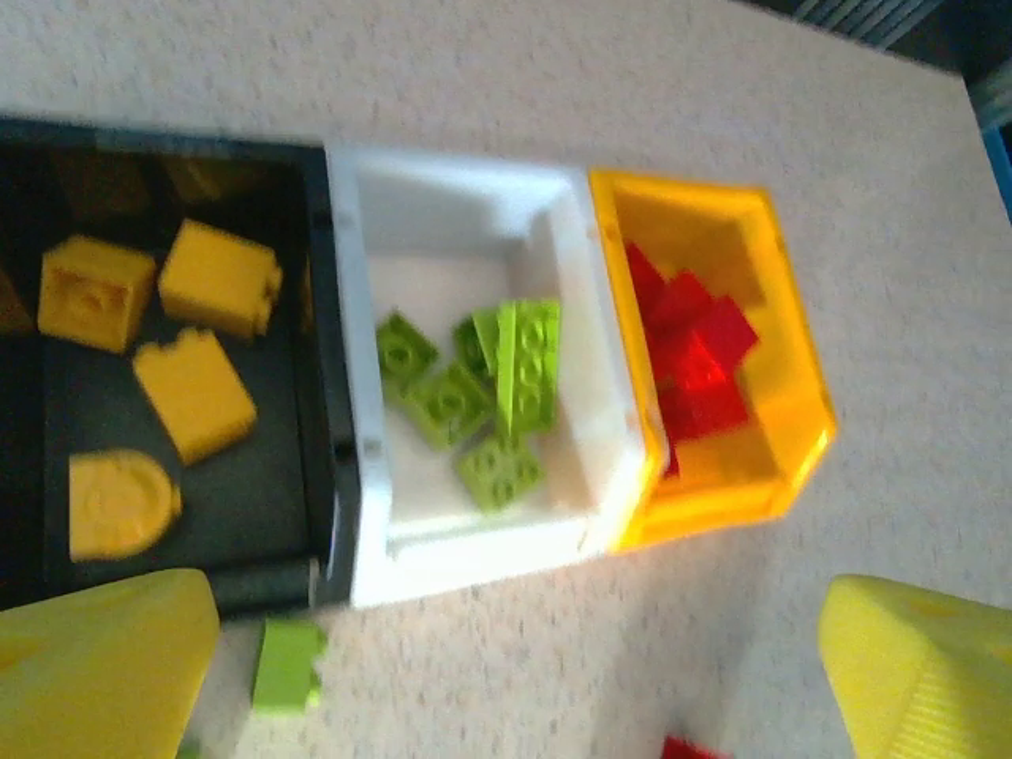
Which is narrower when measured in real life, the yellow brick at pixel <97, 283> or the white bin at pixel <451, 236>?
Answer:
yellow brick
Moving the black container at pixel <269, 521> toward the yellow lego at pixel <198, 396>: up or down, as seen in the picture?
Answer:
up
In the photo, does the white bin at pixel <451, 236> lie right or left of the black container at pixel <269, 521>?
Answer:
right
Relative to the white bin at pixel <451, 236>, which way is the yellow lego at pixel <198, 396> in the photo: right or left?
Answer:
left
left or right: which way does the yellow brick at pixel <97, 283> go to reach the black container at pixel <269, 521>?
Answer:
right
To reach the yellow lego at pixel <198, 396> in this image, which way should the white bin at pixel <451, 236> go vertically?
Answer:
down
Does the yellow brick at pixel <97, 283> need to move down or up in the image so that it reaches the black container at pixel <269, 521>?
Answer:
down
